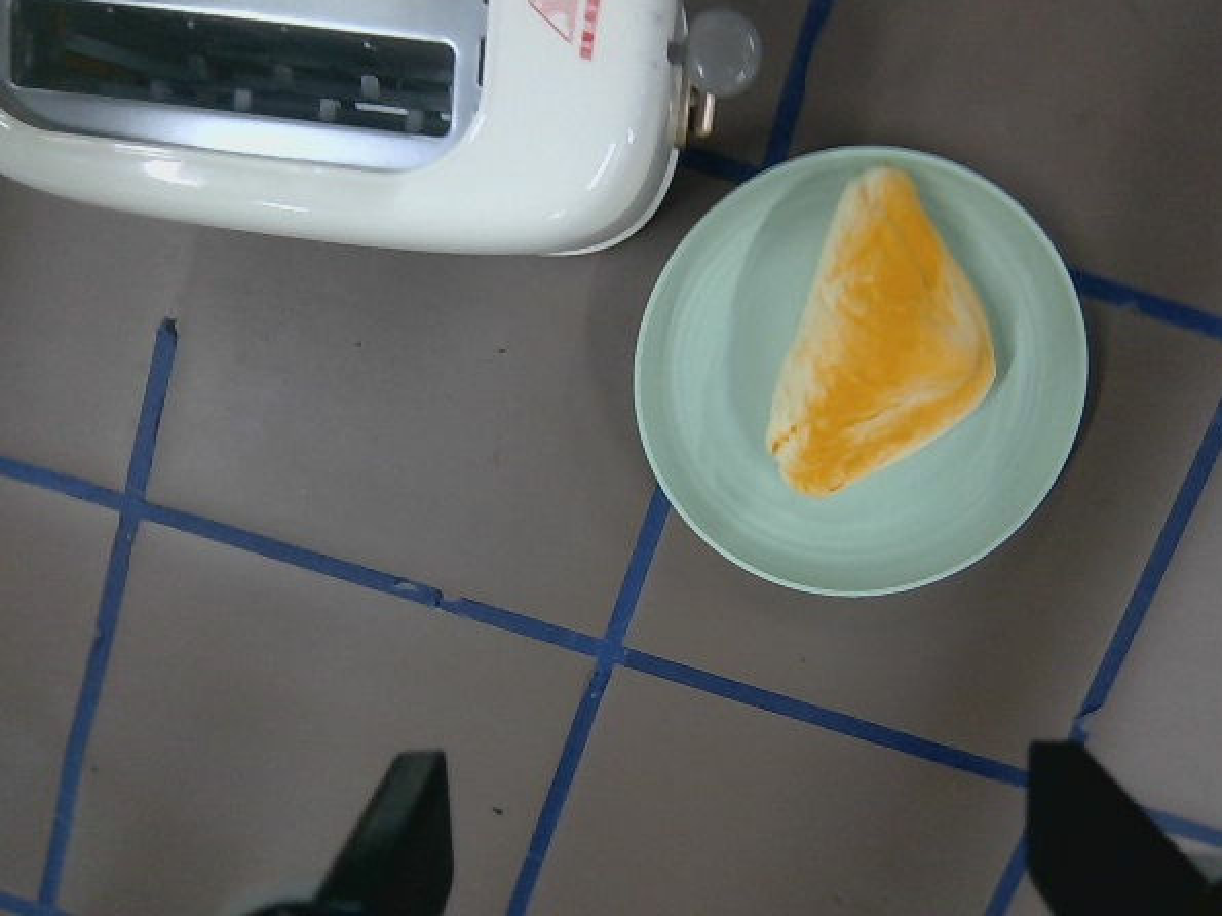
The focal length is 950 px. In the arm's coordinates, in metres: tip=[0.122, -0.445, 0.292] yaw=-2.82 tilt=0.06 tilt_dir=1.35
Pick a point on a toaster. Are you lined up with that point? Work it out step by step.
Toaster: pixel (500, 103)
Spot straight below the gripper: (707, 460)
Error right in the image: about -0.061 m
Error up in the image: about 0.134 m
Image right, in the arm's axes = (cos(yaw), sin(yaw)) = (cos(-2.82), sin(-2.82)) = (-0.949, -0.316)
Image up, in the arm's axes = (-sin(yaw), cos(yaw)) = (0.316, -0.949)
Move = error right * image right + error up * image up = -0.061 * (-0.949, -0.316) + 0.134 * (0.316, -0.949) = (0.100, -0.108) m
New position = tip + move = (0.122, -0.445) + (0.100, -0.108) = (0.222, -0.553) m
Distance to move = sqrt(0.100^2 + (-0.108)^2) = 0.147 m
Lined up (within 0.02 m)? 0.147 >= 0.02, so no
